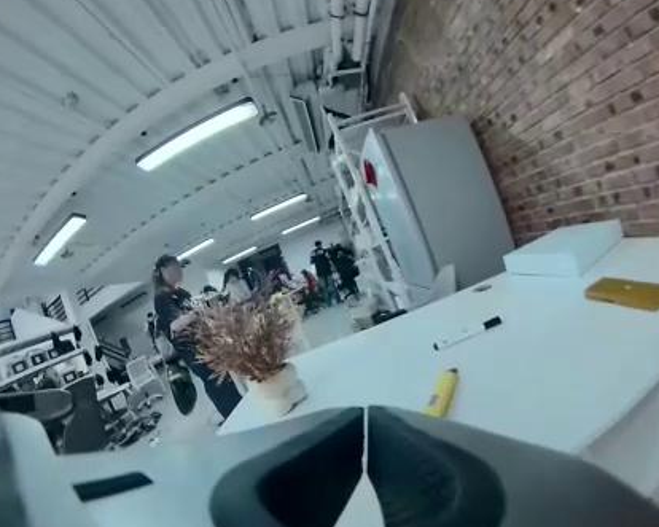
[request] Along the viewing direction, how far away is point (x=325, y=99) (centimeters)? Tell me briefly.
[reply] Looks like 221 cm.
[request] Along the viewing direction, how far away is point (x=171, y=230) (centimeters)? Tell me briefly.
[reply] Looks like 427 cm.
[request] Along the viewing direction, how far away is point (x=529, y=136) (centimeters)? Tell me briefly.
[reply] Looks like 80 cm.
[request] Along the viewing direction, how far away is point (x=306, y=88) (centimeters)? Tell me briefly.
[reply] Looks like 222 cm.
[request] Along the viewing direction, how far away is point (x=150, y=376) (centimeters)? Tell me briefly.
[reply] Looks like 371 cm.
[request] Along the viewing direction, how far away is point (x=433, y=193) (centimeters)? Tell me briefly.
[reply] Looks like 109 cm.
[request] Need depth of point (x=452, y=260) from the camera. Measure in centimeters. Answer in a sentence.
[reply] That's 108 cm.
[request] Checking: how far is point (x=452, y=260) from point (x=529, y=136) (centimeters)? Tell me briefly.
[reply] Around 69 cm.
